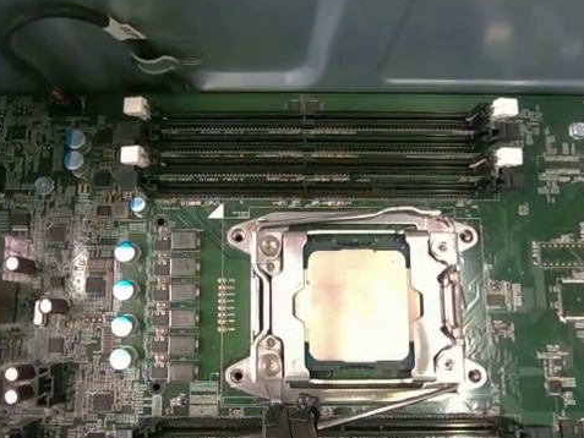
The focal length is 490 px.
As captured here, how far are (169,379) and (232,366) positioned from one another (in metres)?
0.025

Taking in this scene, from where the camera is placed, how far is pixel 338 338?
7.40 inches

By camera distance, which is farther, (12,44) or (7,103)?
(7,103)

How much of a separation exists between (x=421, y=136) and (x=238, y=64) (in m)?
0.082

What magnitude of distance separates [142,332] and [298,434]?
0.288ft

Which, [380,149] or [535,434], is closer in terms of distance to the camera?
[535,434]

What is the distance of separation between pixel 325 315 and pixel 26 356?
121 mm

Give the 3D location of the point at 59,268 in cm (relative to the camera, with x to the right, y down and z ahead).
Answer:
(-9.6, 2.0, 19.3)

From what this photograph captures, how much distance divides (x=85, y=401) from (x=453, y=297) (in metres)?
0.152

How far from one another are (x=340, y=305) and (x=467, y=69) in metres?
0.108

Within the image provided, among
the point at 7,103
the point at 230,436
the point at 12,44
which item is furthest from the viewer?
the point at 7,103

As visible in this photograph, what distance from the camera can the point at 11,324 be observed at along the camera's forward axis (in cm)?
18.7

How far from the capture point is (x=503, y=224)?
0.689 ft

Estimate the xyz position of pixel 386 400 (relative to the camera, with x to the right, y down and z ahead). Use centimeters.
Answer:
(3.7, 7.2, 19.1)

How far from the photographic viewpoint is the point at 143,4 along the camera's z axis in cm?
15.7

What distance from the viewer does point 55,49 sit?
17.5cm

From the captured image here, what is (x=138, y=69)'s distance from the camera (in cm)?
19.3

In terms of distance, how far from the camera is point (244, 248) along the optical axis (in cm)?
19.8

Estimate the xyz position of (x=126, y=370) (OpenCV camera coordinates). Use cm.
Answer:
(-6.6, 6.0, 18.7)

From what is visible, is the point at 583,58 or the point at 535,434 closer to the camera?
the point at 535,434

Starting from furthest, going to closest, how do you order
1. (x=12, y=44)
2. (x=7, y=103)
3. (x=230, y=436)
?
(x=7, y=103)
(x=230, y=436)
(x=12, y=44)

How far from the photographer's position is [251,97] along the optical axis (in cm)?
21.3

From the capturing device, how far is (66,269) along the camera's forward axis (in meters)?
0.193
